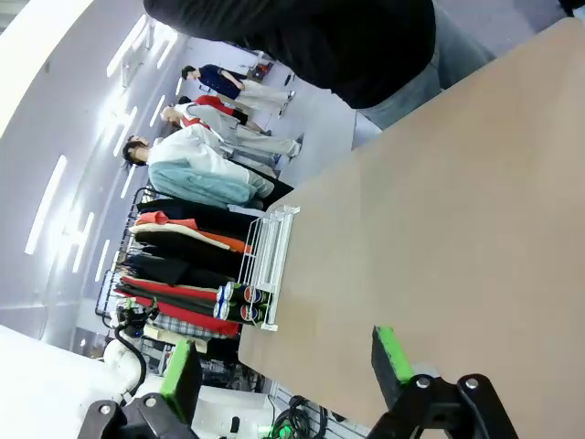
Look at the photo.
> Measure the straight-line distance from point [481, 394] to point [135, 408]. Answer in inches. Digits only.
4.4
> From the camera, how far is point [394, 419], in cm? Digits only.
8.6
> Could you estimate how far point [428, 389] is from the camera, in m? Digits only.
0.096
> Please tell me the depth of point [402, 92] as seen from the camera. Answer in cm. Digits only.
61.0
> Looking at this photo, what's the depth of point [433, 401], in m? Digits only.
0.092
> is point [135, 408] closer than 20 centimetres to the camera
Yes
